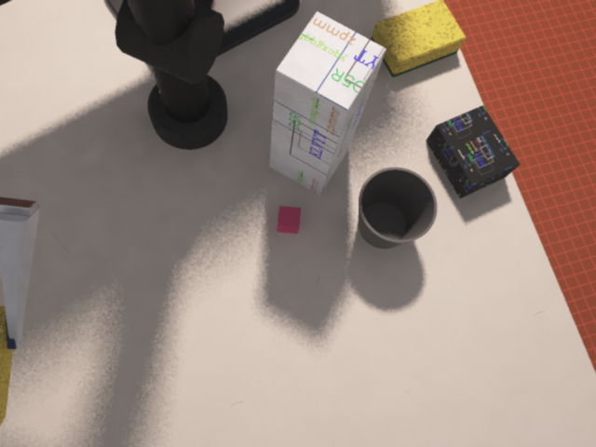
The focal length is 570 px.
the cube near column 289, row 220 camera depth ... 649 mm.
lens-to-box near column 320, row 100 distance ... 492 mm.
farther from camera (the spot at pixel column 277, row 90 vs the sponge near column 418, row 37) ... The sponge near column 418, row 37.
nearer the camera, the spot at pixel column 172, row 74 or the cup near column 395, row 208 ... The spot at pixel column 172, row 74.
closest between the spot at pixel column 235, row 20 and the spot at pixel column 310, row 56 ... The spot at pixel column 310, row 56.
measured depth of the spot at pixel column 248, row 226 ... 669 mm.
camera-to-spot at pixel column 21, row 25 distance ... 725 mm.
